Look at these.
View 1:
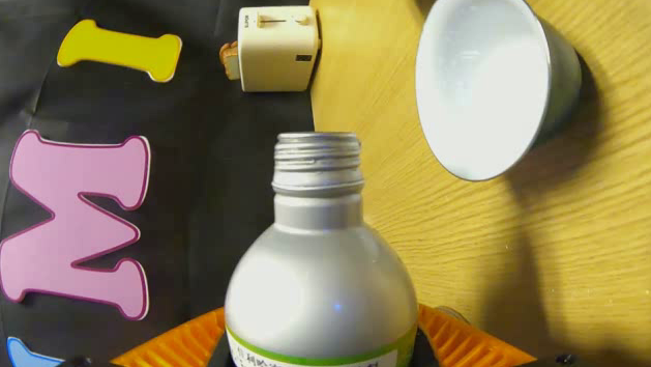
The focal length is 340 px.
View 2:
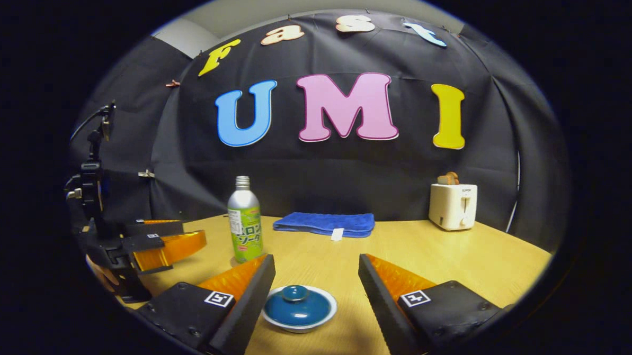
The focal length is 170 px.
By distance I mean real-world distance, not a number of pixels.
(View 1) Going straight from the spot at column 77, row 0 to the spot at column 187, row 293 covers 0.732 meters.
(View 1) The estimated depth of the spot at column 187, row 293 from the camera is 0.420 meters.
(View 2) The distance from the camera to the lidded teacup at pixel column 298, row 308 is 0.105 meters.
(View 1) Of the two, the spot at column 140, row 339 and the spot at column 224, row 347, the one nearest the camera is the spot at column 224, row 347.
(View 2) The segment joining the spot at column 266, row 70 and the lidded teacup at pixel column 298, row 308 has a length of 0.895 meters.
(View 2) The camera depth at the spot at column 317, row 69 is 0.593 meters.
